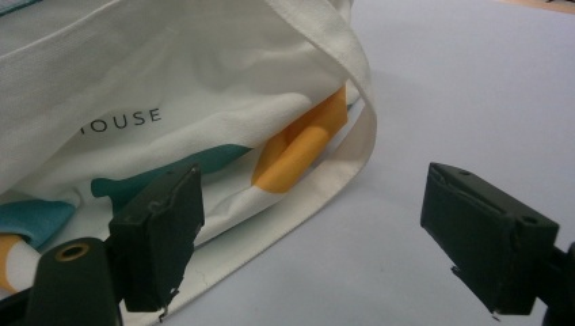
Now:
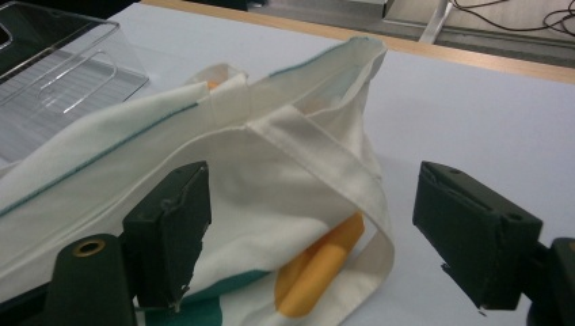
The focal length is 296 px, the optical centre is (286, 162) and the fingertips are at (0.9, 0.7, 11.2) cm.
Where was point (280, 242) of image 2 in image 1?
[258, 115]
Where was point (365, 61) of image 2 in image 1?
out of view
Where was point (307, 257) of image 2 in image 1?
[287, 141]
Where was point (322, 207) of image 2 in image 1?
[305, 81]
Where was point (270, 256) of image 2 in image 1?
[248, 129]
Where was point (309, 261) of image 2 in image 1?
[290, 143]
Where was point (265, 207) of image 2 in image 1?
[243, 86]
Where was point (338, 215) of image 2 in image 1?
[322, 90]
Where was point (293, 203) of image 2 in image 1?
[275, 80]
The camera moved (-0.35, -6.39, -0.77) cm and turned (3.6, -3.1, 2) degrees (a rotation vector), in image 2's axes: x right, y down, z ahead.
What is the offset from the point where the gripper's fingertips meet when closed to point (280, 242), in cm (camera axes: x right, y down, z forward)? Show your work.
In image 1: (258, 115)
Lens distortion: small
Corrected for the turn = (258, 115) rotated by (-3.6, 3.1, -2) degrees = (273, 135)
Disparity in y = 135 - 242 = -107 px
Pixels from centre = 135 - 162 = -27 px
Depth = (focal length * move down - pixels from centre * move ahead) / disparity = (296 * (-6.39) - (-27) * (-0.77)) / (-107) = (-1891.44 - 20.79) / (-107) = -1912.23 / (-107) = 17.9 cm
Right of the camera = (x - centre x) * depth / focal length = (280 - 286) * 17.9 / 296 = -0.4 cm
Down from the camera = (y - centre y) * depth / focal length = (242 - 162) * 17.9 / 296 = 4.8 cm
From the fingertips = (right, down, depth) - fingertips = (-0.4, 4.8, 17.9) - (0.9, 0.7, 11.2) = (-1.3, 4.1, 6.7) cm
Between the fingers? no
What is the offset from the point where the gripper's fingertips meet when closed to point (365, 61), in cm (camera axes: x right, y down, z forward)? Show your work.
In image 1: out of view, so can't triangulate
Depth by eye ≈ 20.1 cm
Right of the camera = (x - centre x) * depth / focal length = (365 - 286) * 20.1 / 296 = 5.4 cm
Down from the camera = (y - centre y) * depth / focal length = (61 - 162) * 20.1 / 296 = -6.9 cm
From the fingertips = (right, down, depth) - fingertips = (5.4, -6.9, 20.1) - (0.9, 0.7, 11.2) = (4.5, -7.6, 8.9) cm
Between the fingers? no
